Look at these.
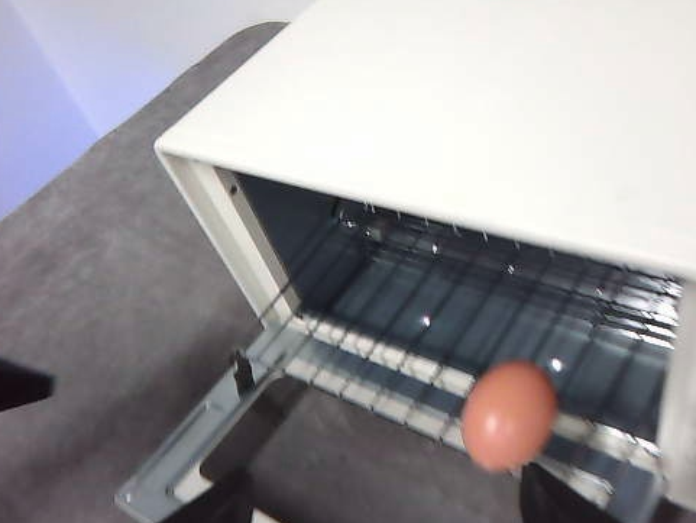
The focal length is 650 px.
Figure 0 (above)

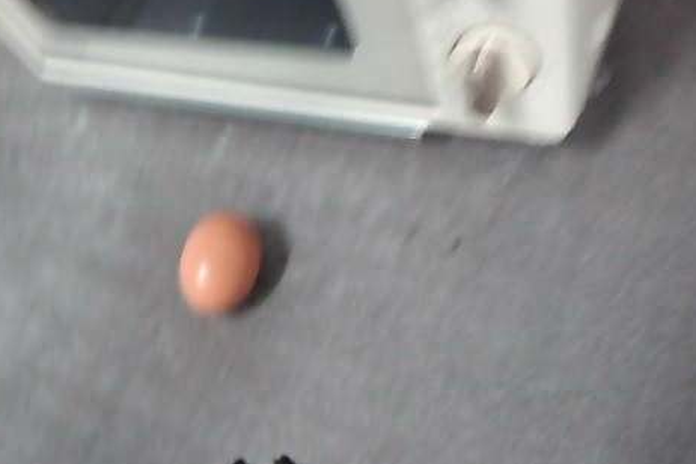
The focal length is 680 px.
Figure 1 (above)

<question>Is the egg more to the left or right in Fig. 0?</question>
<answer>Right</answer>
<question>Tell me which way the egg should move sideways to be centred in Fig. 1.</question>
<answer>Right</answer>
